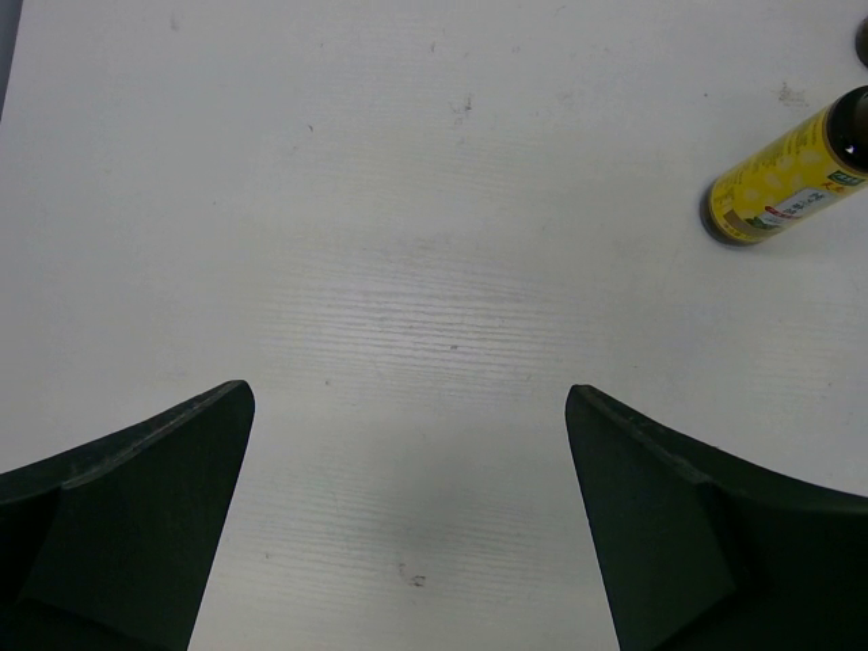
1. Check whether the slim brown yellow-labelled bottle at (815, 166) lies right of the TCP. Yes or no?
yes
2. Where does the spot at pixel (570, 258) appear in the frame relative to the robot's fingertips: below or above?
The spot at pixel (570, 258) appears above the robot's fingertips in the frame.
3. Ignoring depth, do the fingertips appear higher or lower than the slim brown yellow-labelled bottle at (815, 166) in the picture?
In the picture, the fingertips appear lower than the slim brown yellow-labelled bottle at (815, 166).
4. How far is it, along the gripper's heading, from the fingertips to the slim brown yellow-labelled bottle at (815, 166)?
The slim brown yellow-labelled bottle at (815, 166): 10.9cm.
